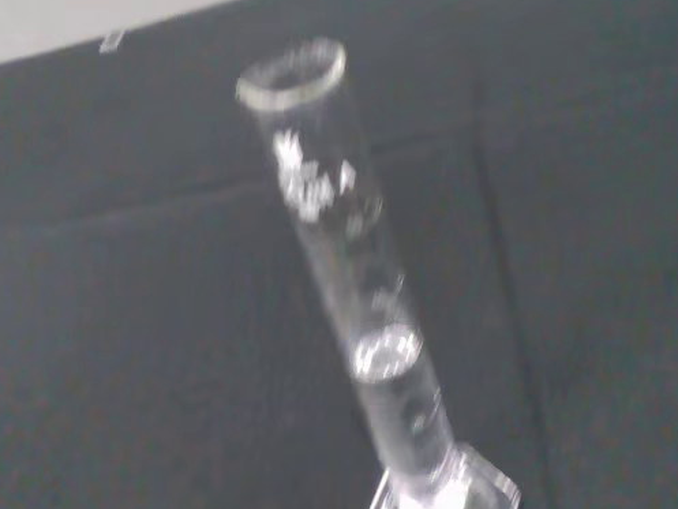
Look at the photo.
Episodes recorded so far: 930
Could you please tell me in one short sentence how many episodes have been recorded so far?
So far, 930 episodes have been recorded.
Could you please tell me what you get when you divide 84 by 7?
It is 12
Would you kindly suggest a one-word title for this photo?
Glassware
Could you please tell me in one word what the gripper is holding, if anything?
Nothing
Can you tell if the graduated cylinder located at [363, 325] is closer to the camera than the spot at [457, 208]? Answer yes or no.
yes
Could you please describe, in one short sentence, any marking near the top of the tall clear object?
There are blurry white printed markings just below its rim.
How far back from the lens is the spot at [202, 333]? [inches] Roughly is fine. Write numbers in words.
eighteen inches
